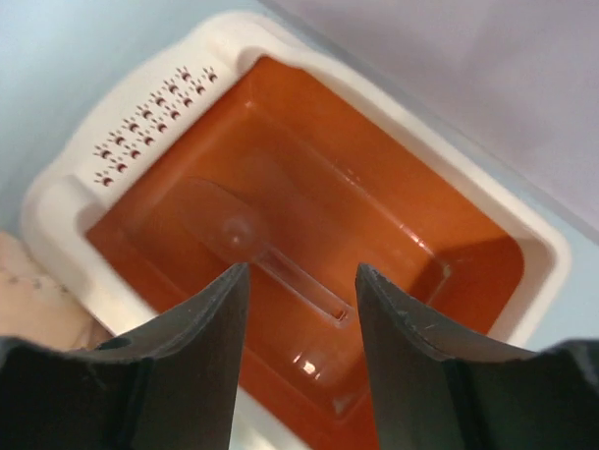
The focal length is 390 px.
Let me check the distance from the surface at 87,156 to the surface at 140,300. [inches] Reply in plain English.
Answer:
From the surface at 87,156 to the surface at 140,300 it is 5 inches.
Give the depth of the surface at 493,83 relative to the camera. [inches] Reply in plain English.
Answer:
Along the camera's viewing axis, the surface at 493,83 is 15 inches out.
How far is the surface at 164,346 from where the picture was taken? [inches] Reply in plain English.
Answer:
The surface at 164,346 sits 3 inches from the camera.
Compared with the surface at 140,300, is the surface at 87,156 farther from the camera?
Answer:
Yes.
